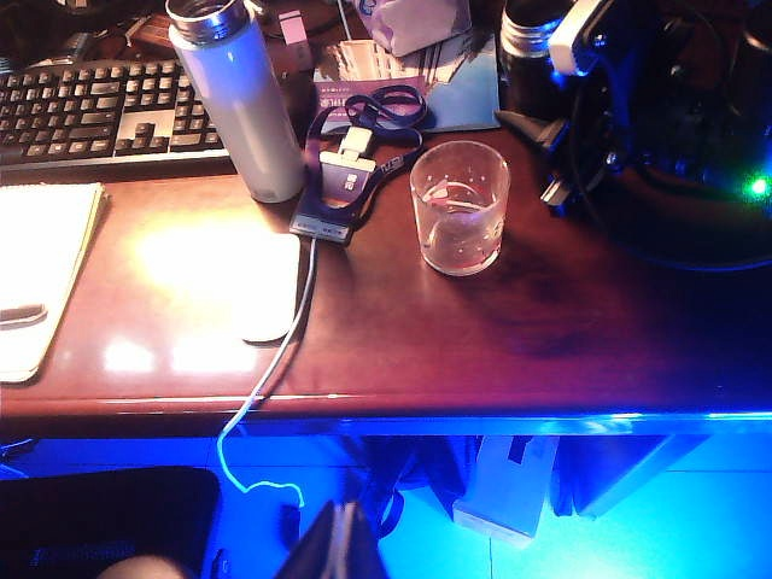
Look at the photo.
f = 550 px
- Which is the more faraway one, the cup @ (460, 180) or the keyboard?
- the keyboard
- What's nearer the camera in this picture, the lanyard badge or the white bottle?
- the white bottle
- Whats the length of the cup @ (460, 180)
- approx. 11.6 centimeters
